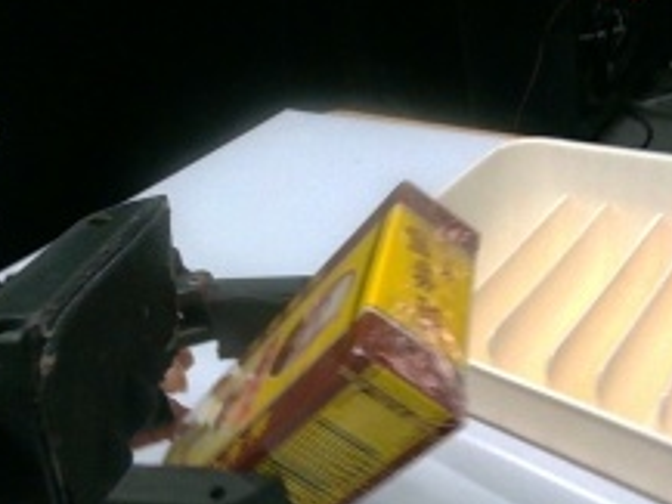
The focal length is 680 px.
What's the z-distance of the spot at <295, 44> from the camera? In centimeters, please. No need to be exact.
around 163 centimeters
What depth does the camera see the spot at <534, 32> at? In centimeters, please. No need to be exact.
around 161 centimeters
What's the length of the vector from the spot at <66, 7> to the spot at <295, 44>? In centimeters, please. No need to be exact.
around 59 centimeters
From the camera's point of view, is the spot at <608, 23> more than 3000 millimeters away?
no
